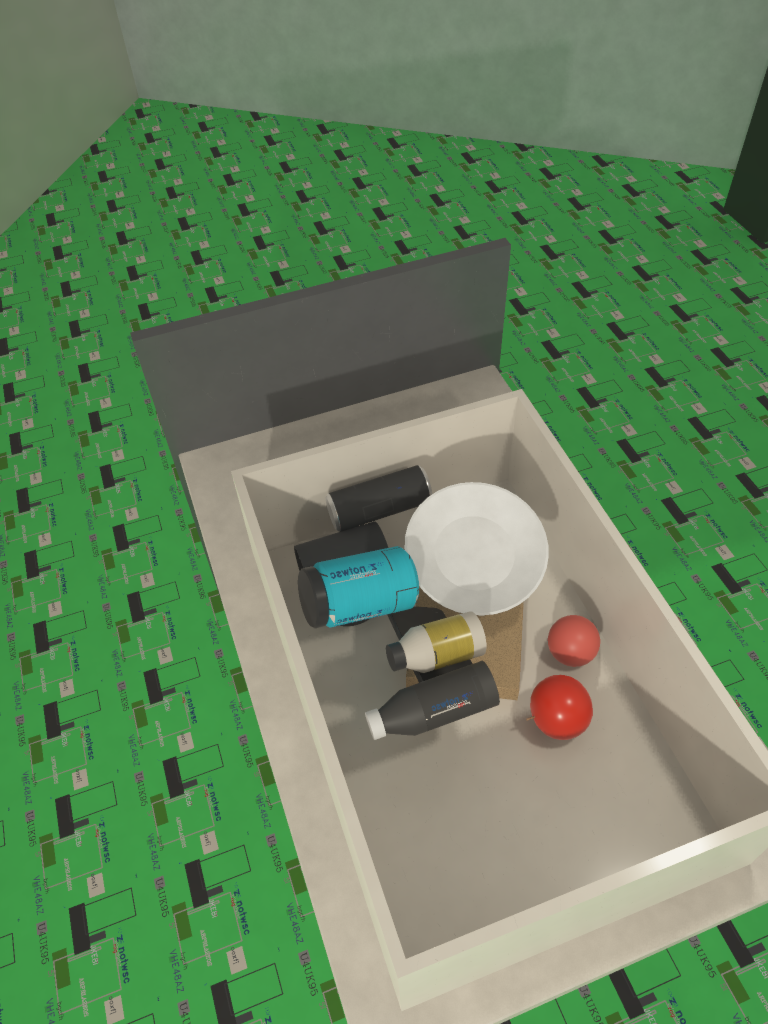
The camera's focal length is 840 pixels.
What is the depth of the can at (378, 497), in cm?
109.6
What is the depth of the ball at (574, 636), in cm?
100.5
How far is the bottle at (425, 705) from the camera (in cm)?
87.8
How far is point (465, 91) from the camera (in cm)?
347.3
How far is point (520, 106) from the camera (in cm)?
345.3
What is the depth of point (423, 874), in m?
0.91
